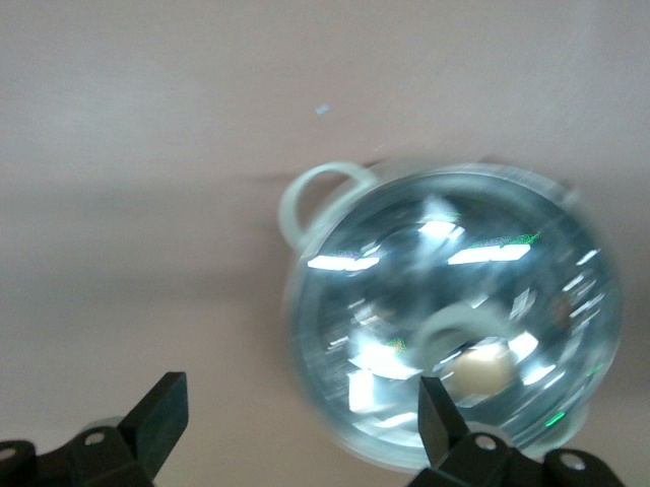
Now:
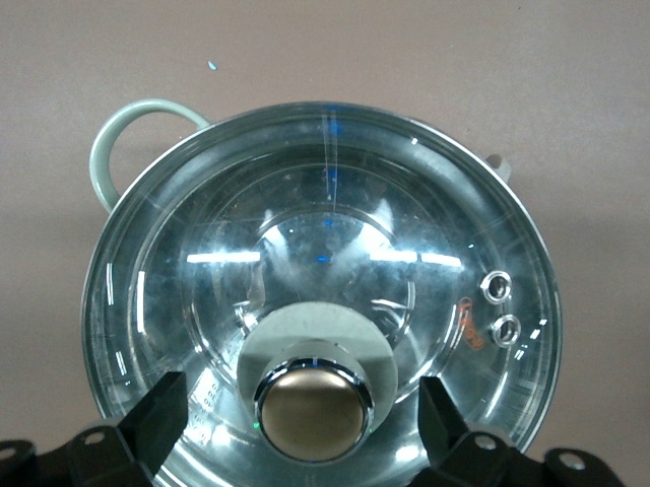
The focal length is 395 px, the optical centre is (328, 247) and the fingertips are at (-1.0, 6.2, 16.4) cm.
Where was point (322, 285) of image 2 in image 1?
[454, 291]
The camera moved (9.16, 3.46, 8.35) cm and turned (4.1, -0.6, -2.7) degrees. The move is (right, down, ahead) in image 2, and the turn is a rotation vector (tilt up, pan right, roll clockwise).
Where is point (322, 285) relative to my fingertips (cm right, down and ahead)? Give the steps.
Same point in image 1: (454, 291)
Lens distortion: small
Without the rotation = (454, 291) rotated by (-4.1, 0.6, 2.7) degrees = (457, 326)
Disparity in x = 457 - 322 = 135 px
Pixels from centre = 457 - 328 = 129 px
Depth = (focal length · move right - pixels from centre · move ahead) / disparity = (395 · 9.16 - 129 · 8.35) / 135 = (3618.2 - 1077.15) / 135 = 2541.05 / 135 = 18.8 cm
Right of the camera = (x - centre x) · depth / focal length = (322 - 328) · 18.8 / 395 = -0.3 cm
Down from the camera = (y - centre y) · depth / focal length = (285 - 247) · 18.8 / 395 = 1.8 cm
From the fingertips = (right, down, depth) - fingertips = (-0.3, 1.8, 18.8) - (-1.0, 6.2, 16.4) = (0.7, -4.4, 2.4) cm
Would closing now pinch that exact spot? no
